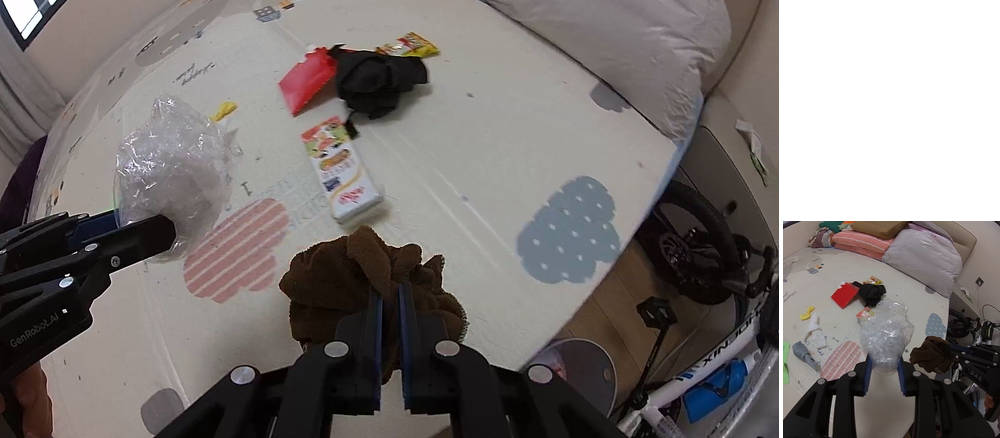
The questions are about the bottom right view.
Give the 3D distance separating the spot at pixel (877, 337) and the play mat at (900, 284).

Approximately 19.1 in.

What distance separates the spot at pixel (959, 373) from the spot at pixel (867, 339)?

Approximately 33.4 in.

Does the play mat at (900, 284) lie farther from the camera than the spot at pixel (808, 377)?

Yes.

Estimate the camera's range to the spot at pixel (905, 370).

Approximately 3.5 in.

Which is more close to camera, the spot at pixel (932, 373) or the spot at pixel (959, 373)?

The spot at pixel (932, 373).

